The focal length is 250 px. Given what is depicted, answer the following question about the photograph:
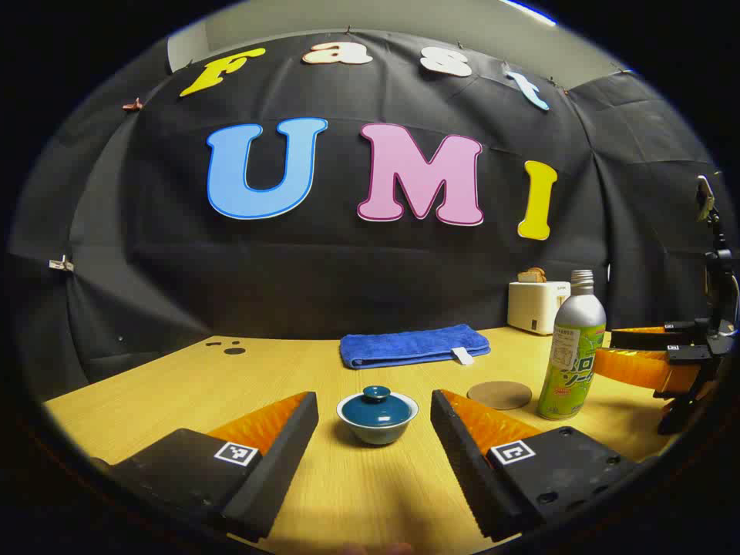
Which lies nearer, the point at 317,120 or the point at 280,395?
the point at 280,395

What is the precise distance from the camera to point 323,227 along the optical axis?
56.6cm

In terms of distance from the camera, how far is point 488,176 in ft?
1.969

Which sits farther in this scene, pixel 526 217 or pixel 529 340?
pixel 526 217

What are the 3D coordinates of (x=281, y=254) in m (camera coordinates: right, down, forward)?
(-0.211, -0.063, 0.563)

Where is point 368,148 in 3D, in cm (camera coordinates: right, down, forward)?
(-0.6, -37.9, 55.8)

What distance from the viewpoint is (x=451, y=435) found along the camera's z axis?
0.095 metres

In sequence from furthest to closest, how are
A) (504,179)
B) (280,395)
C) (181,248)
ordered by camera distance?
(504,179), (181,248), (280,395)

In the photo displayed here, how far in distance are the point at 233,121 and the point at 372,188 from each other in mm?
474

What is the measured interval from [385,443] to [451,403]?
0.393 ft

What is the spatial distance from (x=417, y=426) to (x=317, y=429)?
0.356 ft

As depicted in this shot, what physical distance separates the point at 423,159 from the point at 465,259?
324 mm

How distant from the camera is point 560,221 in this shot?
0.605 meters

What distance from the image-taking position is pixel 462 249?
0.619m

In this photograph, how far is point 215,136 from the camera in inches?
18.63

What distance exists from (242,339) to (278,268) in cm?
25.4

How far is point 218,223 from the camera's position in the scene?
0.521m

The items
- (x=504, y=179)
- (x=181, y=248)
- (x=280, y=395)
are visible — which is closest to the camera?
(x=280, y=395)

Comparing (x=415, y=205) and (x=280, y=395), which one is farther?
(x=415, y=205)

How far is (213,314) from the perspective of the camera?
56.6cm

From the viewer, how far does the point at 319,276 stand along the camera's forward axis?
0.584 metres

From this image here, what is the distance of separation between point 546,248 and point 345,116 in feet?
2.418

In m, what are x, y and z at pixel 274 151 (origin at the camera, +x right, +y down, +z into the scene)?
(-0.241, -0.365, 0.518)
